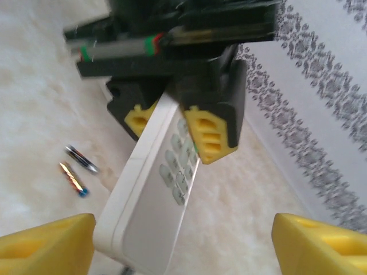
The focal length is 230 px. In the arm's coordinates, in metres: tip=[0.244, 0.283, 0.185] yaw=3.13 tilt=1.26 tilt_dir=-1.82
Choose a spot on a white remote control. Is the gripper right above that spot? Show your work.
White remote control: at (155, 189)
Spot straight below the gripper: (165, 235)
Offset right in the image ≈ -0.016 m
Offset up in the image ≈ 0.012 m
Image right, in the arm's axes = (cos(yaw), sin(yaw)) = (cos(3.13), sin(3.13)) = (-1.000, 0.012)
Image up, in the arm's axes = (-sin(yaw), cos(yaw)) = (-0.012, -1.000)
Move = offset right * image right + offset up * image up = -0.016 * (-1.000, 0.012) + 0.012 * (-0.012, -1.000) = (0.016, -0.012) m
Goal = tip + move = (0.244, 0.283) + (0.016, -0.012) = (0.260, 0.271) m
Length of the move = sqrt(0.016^2 + (-0.012)^2) = 0.02000 m
Lined up (within 0.02 m)? 0.02000 >= 0.02, so no
